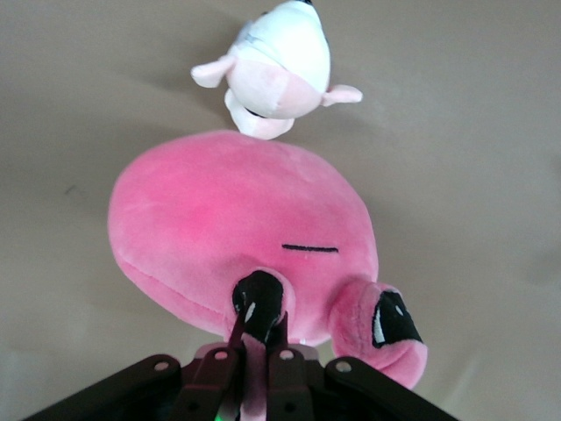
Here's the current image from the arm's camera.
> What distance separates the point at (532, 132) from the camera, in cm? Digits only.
55.7
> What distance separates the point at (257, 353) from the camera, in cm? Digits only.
12.5
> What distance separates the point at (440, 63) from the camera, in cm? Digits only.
49.3
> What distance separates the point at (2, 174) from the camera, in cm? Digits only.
44.1
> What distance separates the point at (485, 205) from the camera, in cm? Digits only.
58.7
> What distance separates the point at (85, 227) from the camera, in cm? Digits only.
48.2
